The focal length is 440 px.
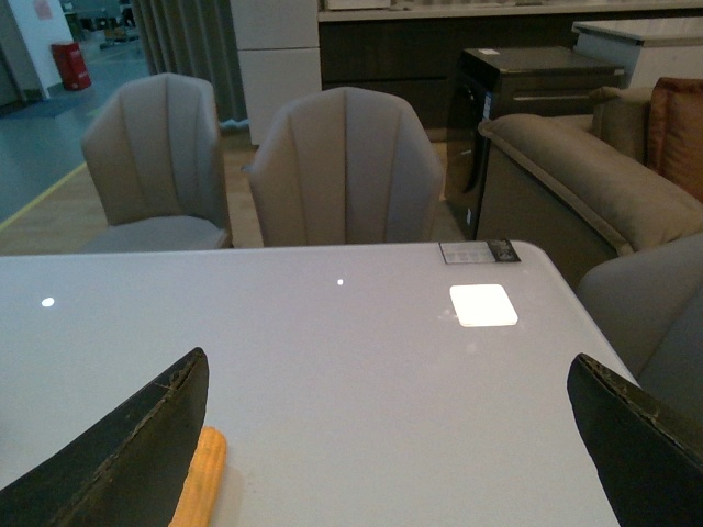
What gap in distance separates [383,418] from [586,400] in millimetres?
447

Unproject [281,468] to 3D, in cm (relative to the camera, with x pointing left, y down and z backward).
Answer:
(7.3, 20.8, -45.4)

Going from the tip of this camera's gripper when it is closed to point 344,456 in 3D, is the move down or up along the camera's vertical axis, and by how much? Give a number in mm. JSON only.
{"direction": "down", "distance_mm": 180}

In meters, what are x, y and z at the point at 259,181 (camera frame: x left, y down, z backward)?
(0.208, -0.197, -0.988)

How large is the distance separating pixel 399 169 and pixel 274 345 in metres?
0.56

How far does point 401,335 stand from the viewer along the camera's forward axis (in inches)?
25.25

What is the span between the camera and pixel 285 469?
0.45 metres

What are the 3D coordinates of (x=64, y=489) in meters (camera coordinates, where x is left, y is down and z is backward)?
(0.040, 0.031, -0.061)

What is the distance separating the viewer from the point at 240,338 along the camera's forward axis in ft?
2.09

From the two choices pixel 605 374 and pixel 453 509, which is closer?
pixel 605 374

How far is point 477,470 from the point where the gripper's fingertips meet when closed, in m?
0.42

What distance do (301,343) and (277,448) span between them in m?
0.18

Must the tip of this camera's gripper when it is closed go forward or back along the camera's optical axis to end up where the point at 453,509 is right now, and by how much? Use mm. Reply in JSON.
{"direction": "forward", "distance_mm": 324}

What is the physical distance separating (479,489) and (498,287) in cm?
37.6

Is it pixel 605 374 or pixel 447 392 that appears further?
pixel 447 392

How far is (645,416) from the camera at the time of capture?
7.7cm

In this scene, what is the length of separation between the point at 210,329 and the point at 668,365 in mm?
680

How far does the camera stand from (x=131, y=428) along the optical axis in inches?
2.84

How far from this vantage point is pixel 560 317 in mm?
671

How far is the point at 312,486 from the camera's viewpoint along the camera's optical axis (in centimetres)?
43.8

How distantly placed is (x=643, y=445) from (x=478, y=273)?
0.72 metres

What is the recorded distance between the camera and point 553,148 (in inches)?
53.78

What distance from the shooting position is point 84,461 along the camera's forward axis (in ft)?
0.21

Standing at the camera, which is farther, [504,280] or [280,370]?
[504,280]

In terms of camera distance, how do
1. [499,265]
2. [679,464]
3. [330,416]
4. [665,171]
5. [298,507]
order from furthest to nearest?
[665,171] → [499,265] → [330,416] → [298,507] → [679,464]

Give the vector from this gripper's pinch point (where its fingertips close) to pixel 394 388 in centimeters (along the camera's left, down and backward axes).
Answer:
(-4.7, 12.9, -45.4)

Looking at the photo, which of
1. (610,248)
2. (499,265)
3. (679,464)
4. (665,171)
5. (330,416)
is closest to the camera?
(679,464)
